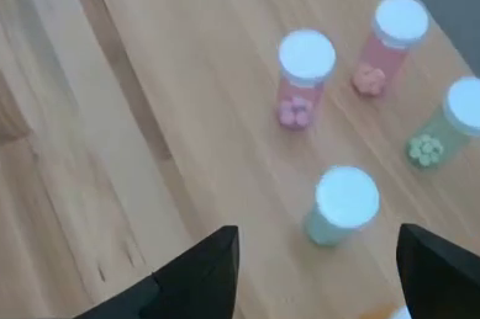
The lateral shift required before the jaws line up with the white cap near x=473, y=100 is 76 mm right.
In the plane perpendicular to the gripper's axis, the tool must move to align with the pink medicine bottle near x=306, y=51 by 0 mm left and 44 mm up.
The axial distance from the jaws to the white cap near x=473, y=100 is 88 mm.
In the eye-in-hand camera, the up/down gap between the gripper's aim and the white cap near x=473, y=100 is 23 mm up.
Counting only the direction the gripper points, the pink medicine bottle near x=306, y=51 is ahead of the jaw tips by 98 mm.
